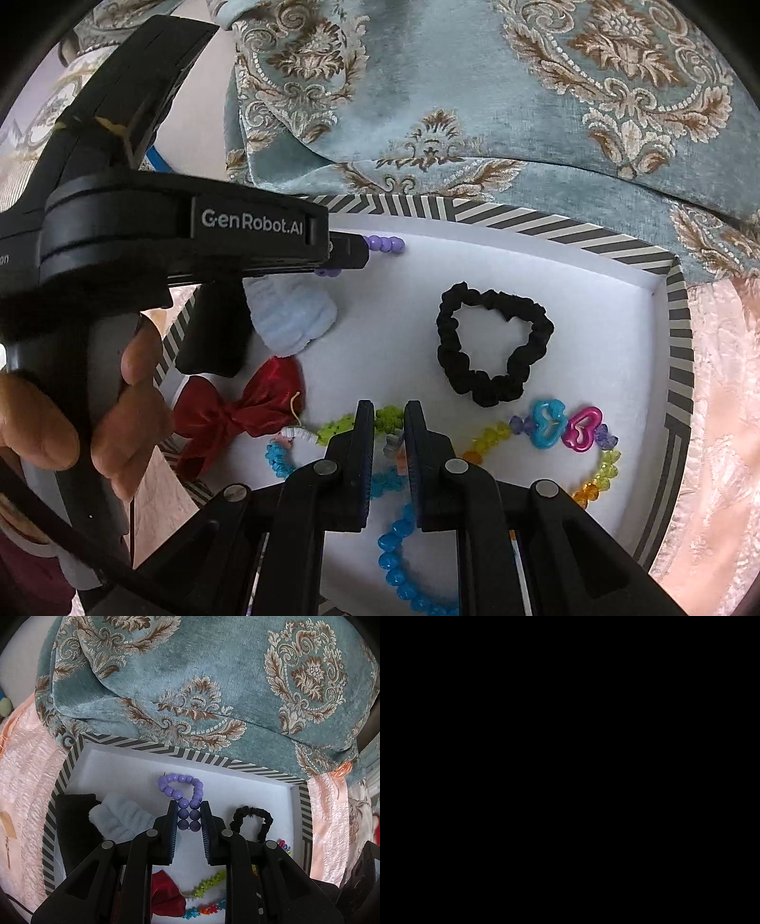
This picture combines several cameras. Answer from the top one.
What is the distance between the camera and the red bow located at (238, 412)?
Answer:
The distance from the camera to the red bow located at (238, 412) is 0.157 m.
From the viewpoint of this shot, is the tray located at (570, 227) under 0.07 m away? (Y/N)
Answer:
N.
